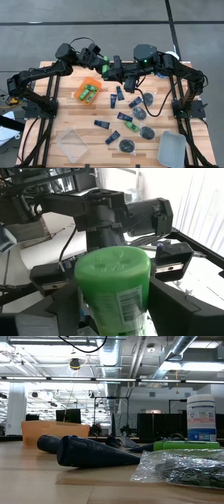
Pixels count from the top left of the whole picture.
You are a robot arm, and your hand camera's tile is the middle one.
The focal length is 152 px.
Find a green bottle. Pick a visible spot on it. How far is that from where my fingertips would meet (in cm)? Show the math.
Where the fingertips would meet: at (114, 280), depth ≈ 11.0 cm
Green bottle: at (113, 290), depth ≈ 7.2 cm
Ahead = object depth − fingertip depth = 7.2 − 11.0 = -3.8 cm
Right of the fingertips ≈ -0.4 cm
Down from the fingertips ≈ -0.2 cm
Straight-line distance = √(ahead² + right² + down²) = √((-3.8)² + (-0.4)² + (-0.2)²) = 3.8 cm
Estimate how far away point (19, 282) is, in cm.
365.3
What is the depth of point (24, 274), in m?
4.27
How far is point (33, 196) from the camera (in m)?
0.39
